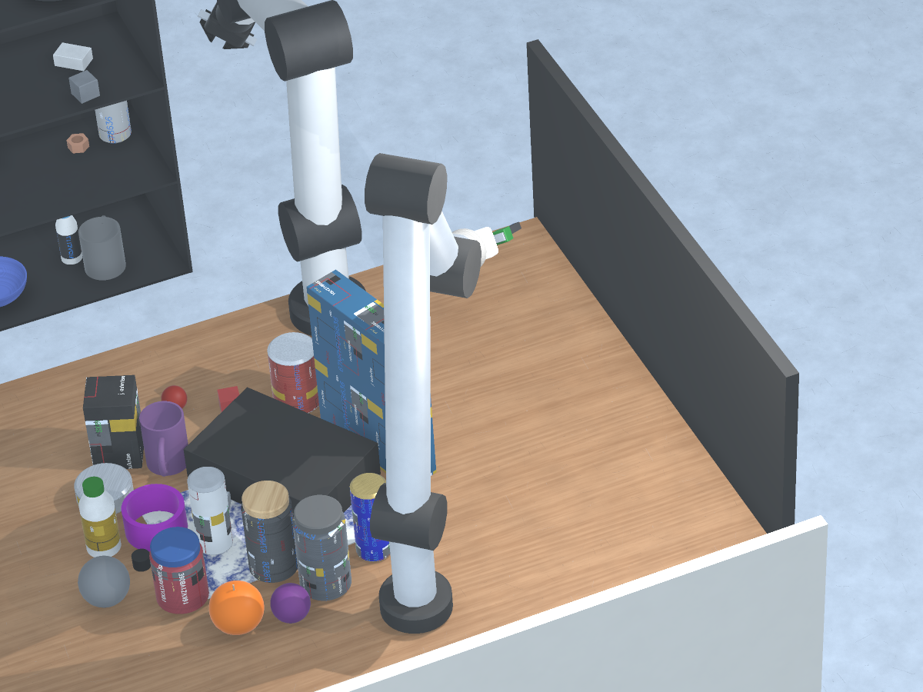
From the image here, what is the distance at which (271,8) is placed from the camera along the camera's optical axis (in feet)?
15.04

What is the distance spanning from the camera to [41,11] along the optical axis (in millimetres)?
5919

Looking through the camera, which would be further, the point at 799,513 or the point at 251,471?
the point at 799,513

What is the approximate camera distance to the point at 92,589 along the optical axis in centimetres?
437.5

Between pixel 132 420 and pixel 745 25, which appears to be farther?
pixel 745 25

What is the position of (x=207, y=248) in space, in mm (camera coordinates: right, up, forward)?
(-530, 203, 6491)

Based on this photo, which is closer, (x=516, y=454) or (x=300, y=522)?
(x=300, y=522)

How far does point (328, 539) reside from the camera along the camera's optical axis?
4324 millimetres

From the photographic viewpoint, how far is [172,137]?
20.347 feet

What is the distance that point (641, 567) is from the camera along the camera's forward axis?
442.8cm

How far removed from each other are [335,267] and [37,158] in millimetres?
1733

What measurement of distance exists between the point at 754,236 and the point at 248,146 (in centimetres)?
113.3

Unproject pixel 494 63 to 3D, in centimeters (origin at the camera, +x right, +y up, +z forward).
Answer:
(7.3, 62.9, 692.8)

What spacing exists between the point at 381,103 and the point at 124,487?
7.950 feet

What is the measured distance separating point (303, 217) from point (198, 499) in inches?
20.61

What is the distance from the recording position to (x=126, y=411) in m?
4.56

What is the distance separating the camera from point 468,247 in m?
4.14
